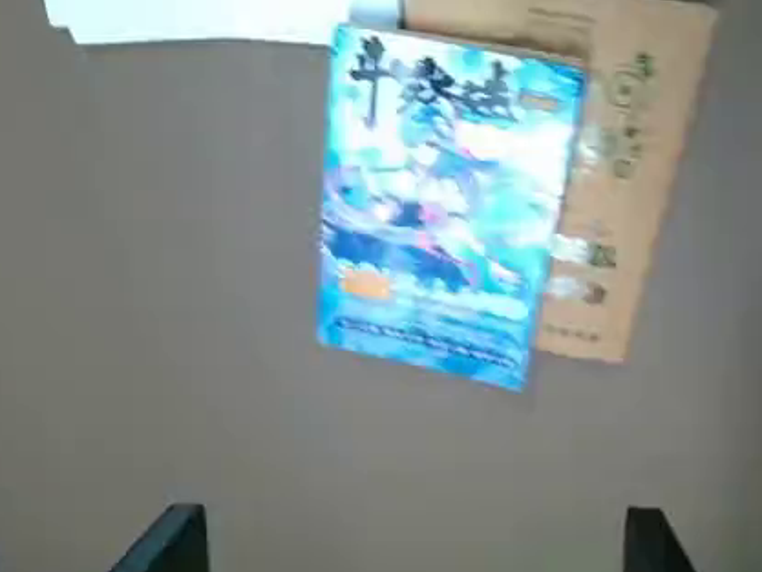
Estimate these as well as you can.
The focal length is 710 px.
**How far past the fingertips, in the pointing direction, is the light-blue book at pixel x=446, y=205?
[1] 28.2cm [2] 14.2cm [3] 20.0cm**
1

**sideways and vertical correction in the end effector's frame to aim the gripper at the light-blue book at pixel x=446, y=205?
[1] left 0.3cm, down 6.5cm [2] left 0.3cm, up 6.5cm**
2

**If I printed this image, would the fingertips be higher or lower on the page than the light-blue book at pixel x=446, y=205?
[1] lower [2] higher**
1

